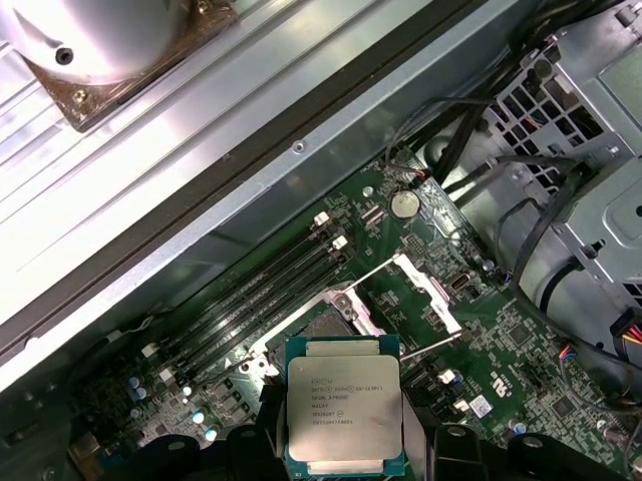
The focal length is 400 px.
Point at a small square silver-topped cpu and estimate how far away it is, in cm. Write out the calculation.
Pixel: (344, 398)
Edges: (343, 355), (345, 460)
Span in the image = sqrt((345 - 343)**2 + (460 - 355)**2) = 105 px
Physical span ~ 3.8 cm
Distance from the camera = focal length * physical span / span in the image = 400 * 3.8 / 105 = 14.5 cm
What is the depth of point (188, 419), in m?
0.28
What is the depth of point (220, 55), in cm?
31.5
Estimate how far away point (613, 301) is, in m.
0.29
